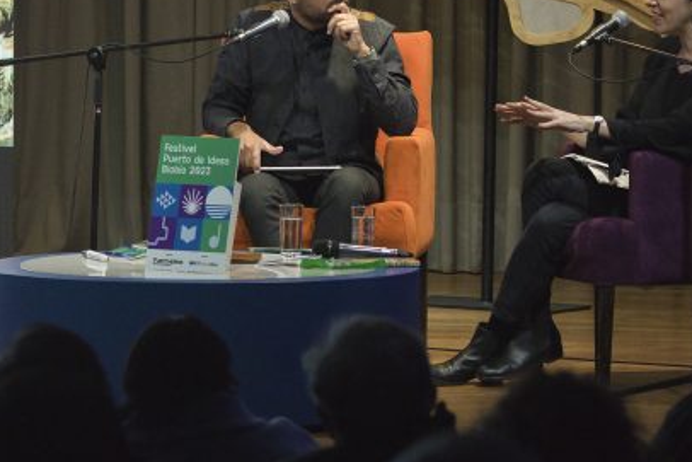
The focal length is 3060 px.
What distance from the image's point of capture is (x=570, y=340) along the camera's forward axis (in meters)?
9.63

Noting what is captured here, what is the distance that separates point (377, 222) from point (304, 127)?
2.38 ft

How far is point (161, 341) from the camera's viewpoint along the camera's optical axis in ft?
11.9

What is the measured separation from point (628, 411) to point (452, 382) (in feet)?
15.9

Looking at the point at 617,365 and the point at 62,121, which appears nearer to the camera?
the point at 617,365

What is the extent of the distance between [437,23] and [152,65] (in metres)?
1.25

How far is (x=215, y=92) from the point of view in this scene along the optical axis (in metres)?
9.16

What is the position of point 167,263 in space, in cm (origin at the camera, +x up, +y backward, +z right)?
(-7, -657, -38)

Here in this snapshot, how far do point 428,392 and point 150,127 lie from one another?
9.92 m

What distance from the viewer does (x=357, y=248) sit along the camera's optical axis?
290 inches

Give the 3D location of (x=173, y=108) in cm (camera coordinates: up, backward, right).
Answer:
(53, -1318, -75)

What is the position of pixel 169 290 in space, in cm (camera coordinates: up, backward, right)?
(-12, -629, -36)

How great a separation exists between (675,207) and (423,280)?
993mm

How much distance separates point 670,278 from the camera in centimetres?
762

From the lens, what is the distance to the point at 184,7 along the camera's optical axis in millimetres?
13031

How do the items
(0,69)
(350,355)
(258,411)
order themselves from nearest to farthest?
1. (350,355)
2. (258,411)
3. (0,69)

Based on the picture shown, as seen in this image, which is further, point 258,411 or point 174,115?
point 174,115

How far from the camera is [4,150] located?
1136 centimetres

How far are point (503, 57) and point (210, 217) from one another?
661 centimetres

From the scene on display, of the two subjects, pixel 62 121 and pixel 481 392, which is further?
pixel 62 121

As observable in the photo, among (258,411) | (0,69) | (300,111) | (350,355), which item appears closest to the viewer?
(350,355)

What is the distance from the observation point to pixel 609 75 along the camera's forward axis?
12846 mm

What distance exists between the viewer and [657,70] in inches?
324
